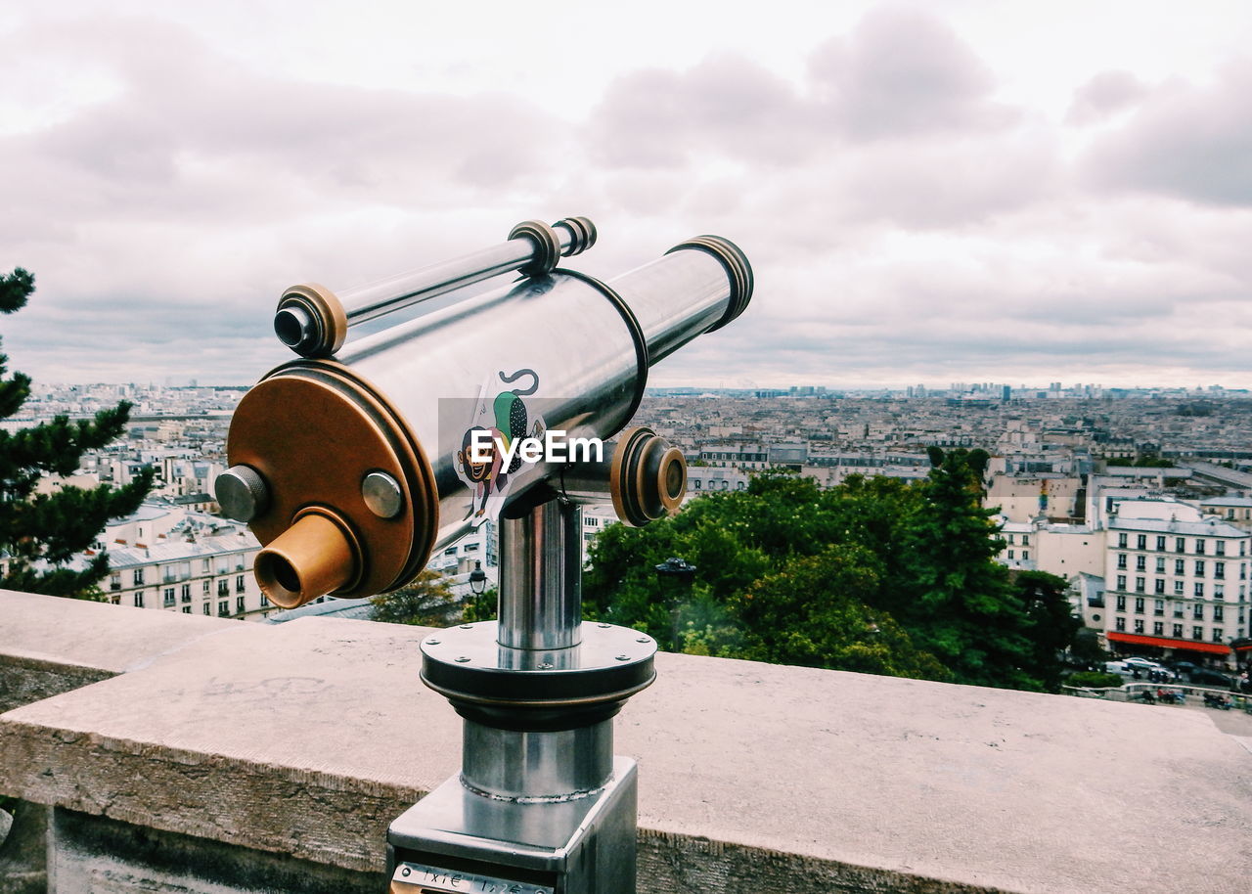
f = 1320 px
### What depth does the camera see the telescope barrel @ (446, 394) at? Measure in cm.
130 cm

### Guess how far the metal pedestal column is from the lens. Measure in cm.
144 cm

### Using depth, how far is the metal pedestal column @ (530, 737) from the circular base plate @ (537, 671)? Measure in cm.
10 cm

